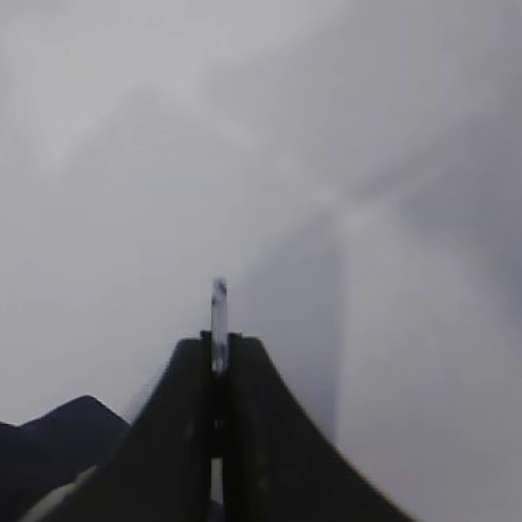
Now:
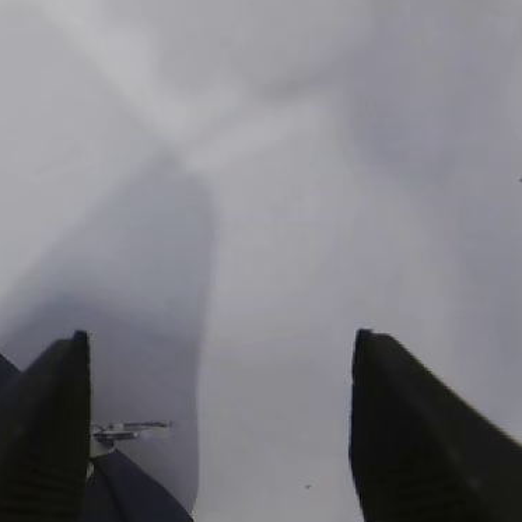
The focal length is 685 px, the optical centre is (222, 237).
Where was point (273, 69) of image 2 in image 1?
[396, 162]
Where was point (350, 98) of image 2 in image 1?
[479, 187]
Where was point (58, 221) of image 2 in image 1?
[186, 318]
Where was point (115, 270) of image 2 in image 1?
hidden
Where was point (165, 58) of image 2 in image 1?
[288, 158]
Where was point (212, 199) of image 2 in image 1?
[338, 292]
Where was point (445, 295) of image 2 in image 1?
out of view
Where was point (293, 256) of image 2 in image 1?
[427, 350]
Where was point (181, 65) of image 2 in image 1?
[303, 164]
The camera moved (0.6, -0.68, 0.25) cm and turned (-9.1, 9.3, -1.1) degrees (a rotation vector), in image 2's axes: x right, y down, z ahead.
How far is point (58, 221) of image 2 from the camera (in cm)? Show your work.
Match in image 1: (186, 318)
Lens distortion: small
Corrected for the turn = (186, 318) rotated by (9.1, -9.3, 1.1) degrees = (72, 207)
Parallax in x = 72 - 58 = 14 px
Pixels from centre = 72 - 222 = -150 px
Depth = (focal length · move right - pixels from centre · move ahead) / parallax = (685 · 0.6 - (-150) · 0.25) / 14 = (411 - (-37.5)) / 14 = 448.5 / 14 = 32.0 cm
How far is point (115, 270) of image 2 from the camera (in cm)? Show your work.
Match in image 1: hidden, so can't triangulate
Depth by eye ≈ 30.8 cm
